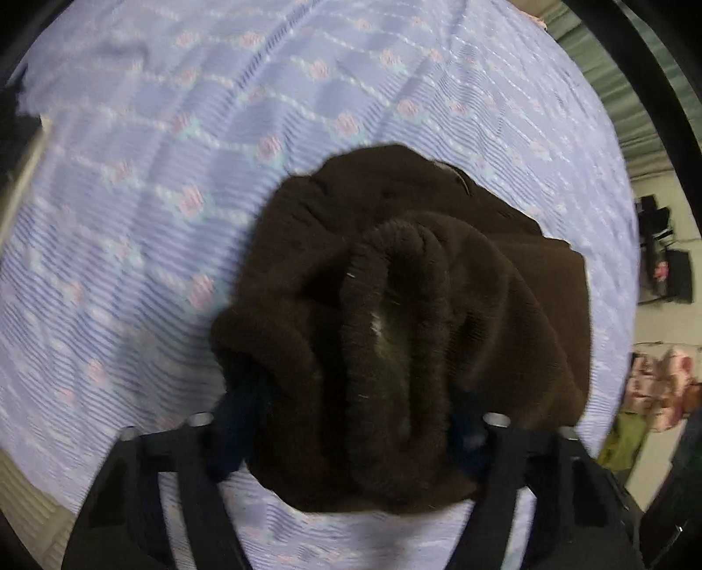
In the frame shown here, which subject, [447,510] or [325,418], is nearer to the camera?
[325,418]

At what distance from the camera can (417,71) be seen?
0.188m

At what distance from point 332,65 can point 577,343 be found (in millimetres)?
296

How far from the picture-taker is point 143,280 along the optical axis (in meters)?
0.147

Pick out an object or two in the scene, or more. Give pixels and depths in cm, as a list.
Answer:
- pants [395, 333]: 8.6 cm
- bedsheet [132, 197]: 14.1 cm

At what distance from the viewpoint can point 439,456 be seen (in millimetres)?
80

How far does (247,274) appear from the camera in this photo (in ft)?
0.412

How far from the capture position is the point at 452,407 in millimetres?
82

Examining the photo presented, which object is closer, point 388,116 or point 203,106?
point 203,106

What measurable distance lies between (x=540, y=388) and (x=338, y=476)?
0.342 feet

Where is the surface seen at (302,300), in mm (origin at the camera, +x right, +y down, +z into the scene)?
(-18, 1, 105)

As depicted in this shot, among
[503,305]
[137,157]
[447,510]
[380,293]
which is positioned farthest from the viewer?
[447,510]

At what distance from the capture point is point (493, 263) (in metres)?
0.101

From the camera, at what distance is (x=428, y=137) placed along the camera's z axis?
0.193m

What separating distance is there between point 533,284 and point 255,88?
9.68 inches

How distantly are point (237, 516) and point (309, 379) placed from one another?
19.8cm

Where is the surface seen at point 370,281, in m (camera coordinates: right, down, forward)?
(0.007, -0.005, 0.082)

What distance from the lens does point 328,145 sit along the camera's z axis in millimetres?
173
